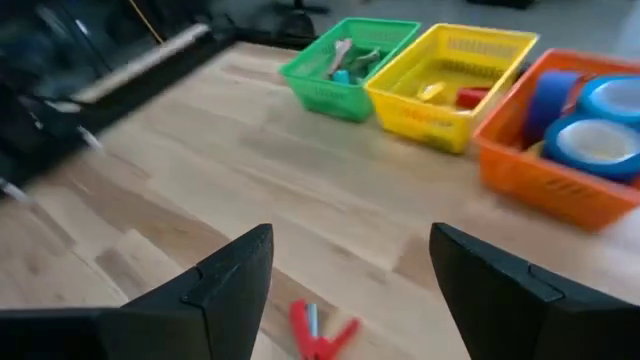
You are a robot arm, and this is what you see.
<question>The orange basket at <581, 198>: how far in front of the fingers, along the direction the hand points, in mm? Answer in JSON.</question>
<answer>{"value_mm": 105}</answer>
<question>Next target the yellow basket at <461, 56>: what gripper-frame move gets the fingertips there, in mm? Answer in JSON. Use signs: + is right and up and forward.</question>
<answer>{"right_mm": 150, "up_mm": 59, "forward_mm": 319}</answer>
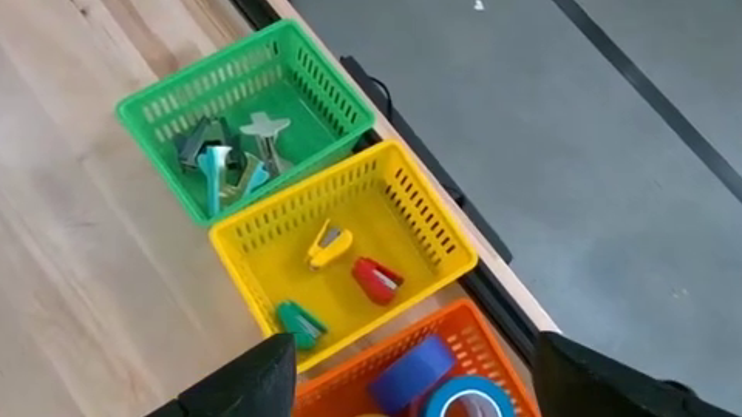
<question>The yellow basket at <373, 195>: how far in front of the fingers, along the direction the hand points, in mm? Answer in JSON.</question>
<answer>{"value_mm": 312}</answer>
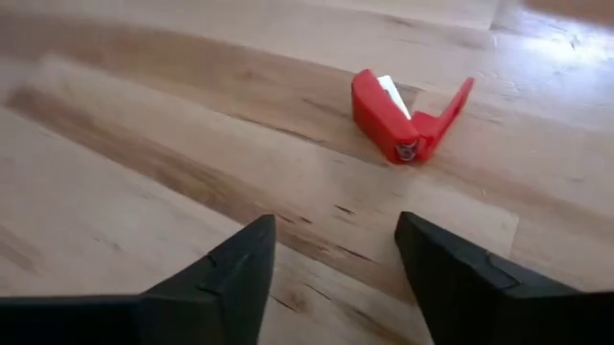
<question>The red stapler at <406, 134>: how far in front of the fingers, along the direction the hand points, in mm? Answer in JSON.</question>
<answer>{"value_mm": 6}</answer>
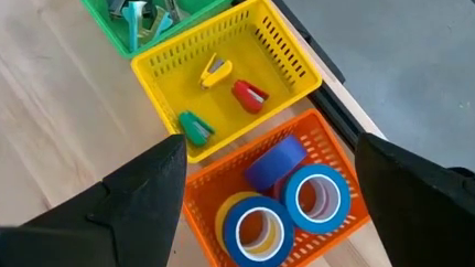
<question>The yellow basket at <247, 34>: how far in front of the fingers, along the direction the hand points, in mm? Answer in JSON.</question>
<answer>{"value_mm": 313}</answer>
